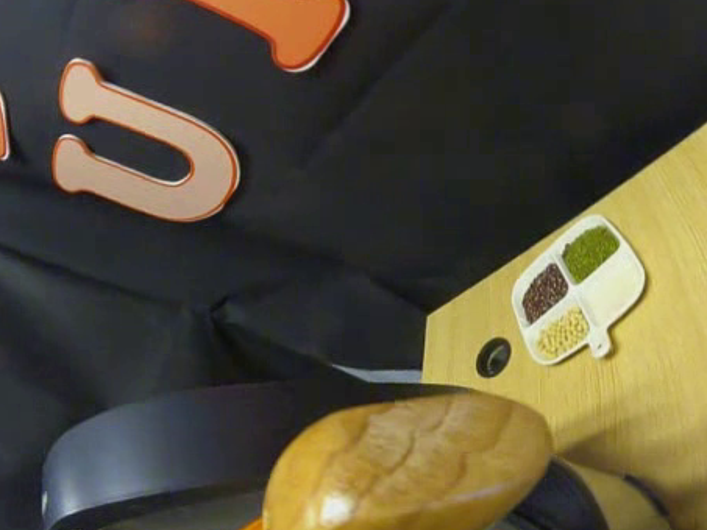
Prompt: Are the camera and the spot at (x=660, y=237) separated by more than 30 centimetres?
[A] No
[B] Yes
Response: [B]

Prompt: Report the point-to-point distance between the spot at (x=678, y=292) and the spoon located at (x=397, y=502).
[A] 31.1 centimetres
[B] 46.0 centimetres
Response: [B]

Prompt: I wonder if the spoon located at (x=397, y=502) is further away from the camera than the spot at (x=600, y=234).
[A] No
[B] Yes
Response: [A]

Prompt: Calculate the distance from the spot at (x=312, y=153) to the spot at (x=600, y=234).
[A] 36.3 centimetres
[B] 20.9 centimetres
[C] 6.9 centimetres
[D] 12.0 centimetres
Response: [A]

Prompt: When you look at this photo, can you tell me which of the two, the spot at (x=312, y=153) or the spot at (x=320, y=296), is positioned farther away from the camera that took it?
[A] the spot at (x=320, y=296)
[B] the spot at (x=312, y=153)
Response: [A]

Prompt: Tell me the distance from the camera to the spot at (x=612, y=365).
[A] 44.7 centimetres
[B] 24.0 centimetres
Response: [A]

